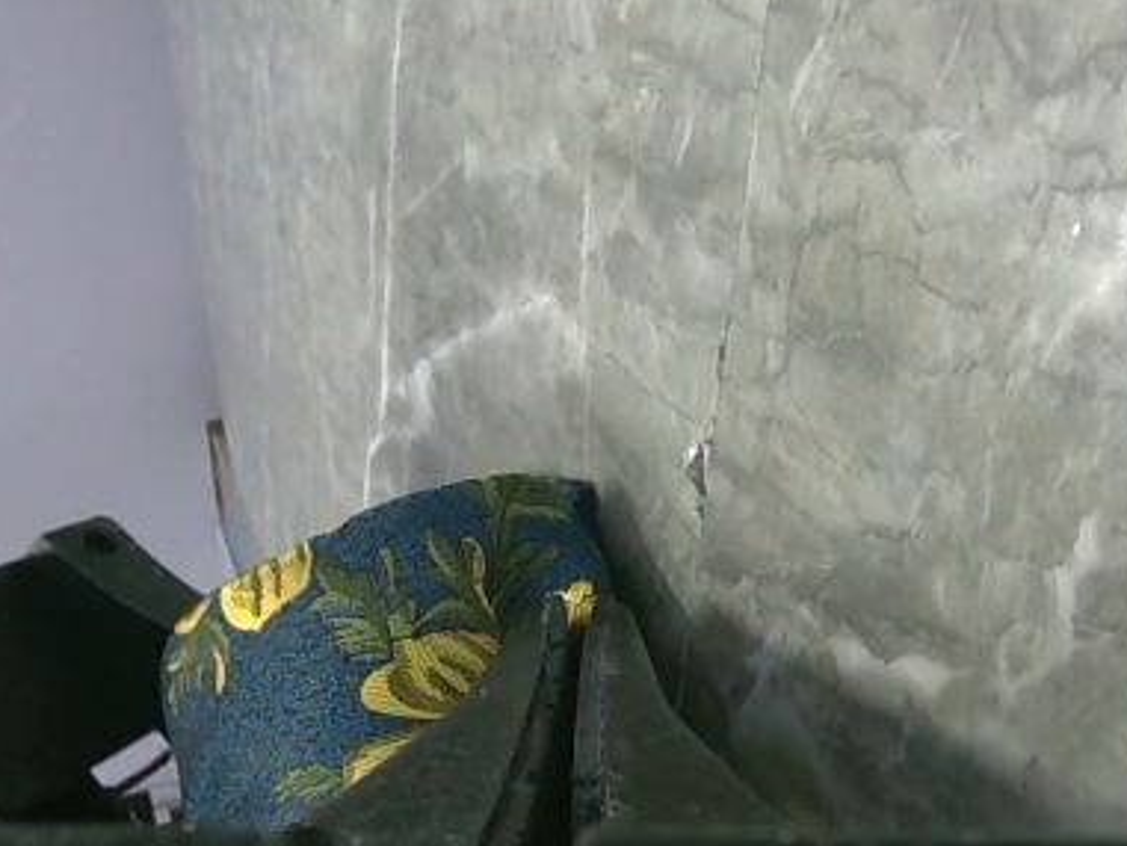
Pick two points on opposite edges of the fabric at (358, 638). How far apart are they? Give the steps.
Physical size ≈ 6.9 cm
Opposite edges: (177, 759), (588, 485)
Size in pixels = √((588 - 177)² + (759 - 485)²) = 494 px
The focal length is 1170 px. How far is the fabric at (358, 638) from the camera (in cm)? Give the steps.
Distance = focal length · physical size / size in pixels = 1170 · 6.9 / 494 = 16.3 cm
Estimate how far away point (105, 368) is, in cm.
66.3
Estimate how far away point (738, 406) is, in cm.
12.9
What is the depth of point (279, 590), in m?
0.158
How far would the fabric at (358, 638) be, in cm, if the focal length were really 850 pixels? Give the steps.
Distance = focal length · physical size / size in pixels = 850 · 6.9 / 494 = 11.9 cm
